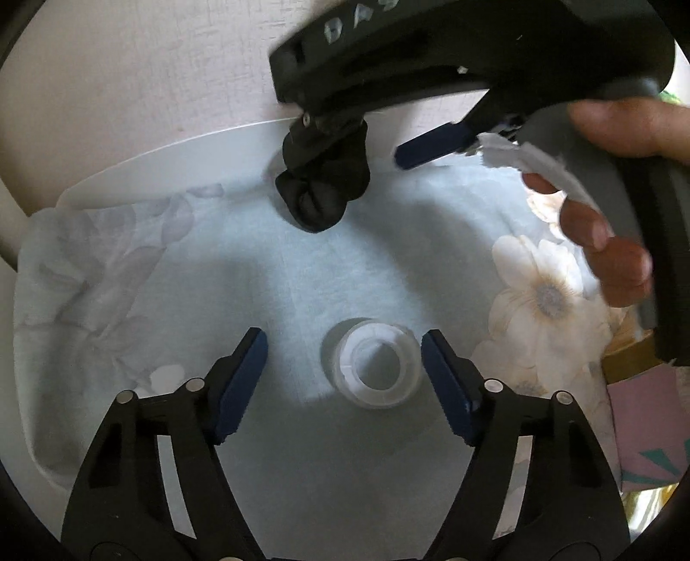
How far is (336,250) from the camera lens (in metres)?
0.159

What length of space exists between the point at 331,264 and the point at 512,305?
123 mm

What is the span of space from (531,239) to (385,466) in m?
0.207

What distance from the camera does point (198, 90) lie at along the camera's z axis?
0.123 m

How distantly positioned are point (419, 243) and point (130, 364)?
0.639 feet

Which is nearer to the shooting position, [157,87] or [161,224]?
[157,87]

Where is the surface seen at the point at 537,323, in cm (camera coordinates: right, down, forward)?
(13.4, 3.2, 14.6)

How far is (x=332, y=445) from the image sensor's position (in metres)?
0.109

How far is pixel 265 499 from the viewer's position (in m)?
0.090

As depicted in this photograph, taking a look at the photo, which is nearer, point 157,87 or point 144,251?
point 157,87

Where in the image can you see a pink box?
[647,427]

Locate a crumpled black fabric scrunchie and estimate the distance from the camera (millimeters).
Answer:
(324, 188), 160 millimeters

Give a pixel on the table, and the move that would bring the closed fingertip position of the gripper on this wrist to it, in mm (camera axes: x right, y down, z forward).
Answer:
(173, 149), offset (-127, -130, 21)

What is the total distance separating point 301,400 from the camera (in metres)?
0.118

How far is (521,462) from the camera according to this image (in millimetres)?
105

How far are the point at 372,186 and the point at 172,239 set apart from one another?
0.496 feet

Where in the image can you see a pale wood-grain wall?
(130, 65)

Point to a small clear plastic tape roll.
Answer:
[373,364]

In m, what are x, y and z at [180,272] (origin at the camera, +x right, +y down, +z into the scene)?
(-0.099, -0.003, 0.141)

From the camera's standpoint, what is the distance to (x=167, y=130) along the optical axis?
0.137 m

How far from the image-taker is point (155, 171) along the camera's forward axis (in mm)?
158
